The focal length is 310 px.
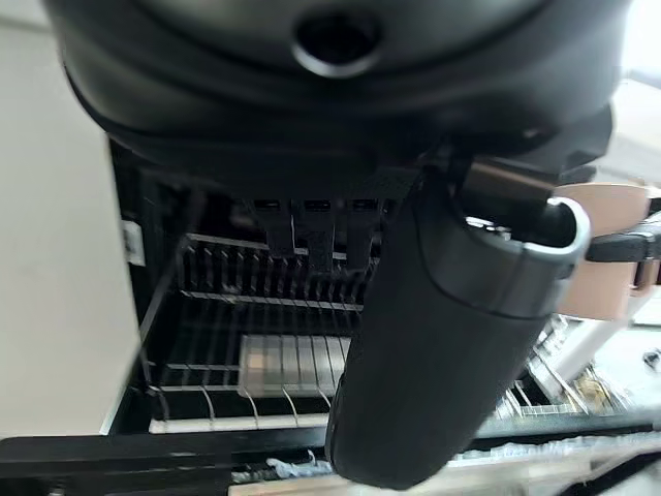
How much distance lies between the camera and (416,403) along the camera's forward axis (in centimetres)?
7.8

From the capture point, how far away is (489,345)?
0.07 m

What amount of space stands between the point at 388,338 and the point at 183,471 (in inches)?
6.83

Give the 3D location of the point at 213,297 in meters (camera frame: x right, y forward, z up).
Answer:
(-0.198, 0.467, -0.055)

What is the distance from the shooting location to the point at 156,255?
40.2 cm

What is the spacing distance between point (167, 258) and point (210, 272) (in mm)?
57

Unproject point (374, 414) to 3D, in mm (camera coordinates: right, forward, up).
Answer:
(8, 85, -42)

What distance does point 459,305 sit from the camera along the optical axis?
63mm

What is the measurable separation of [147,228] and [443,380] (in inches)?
16.00

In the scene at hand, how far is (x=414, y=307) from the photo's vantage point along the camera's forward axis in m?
0.07

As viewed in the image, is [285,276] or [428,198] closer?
[428,198]

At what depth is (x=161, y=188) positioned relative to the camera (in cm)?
35.2

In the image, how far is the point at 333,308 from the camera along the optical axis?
1.732 feet

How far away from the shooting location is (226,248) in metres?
0.44

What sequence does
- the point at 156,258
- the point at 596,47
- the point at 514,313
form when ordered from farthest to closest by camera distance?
the point at 156,258, the point at 514,313, the point at 596,47

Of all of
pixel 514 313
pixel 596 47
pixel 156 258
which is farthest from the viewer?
pixel 156 258

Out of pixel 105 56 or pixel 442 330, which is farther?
pixel 442 330

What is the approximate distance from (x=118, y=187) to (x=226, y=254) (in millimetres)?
147

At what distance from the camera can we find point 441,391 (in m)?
0.07

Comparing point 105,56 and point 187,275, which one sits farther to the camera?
point 187,275

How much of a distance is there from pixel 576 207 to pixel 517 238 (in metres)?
0.01

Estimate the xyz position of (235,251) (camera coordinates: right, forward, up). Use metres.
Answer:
(-0.156, 0.443, 0.012)

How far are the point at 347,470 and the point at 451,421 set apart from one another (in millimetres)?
43
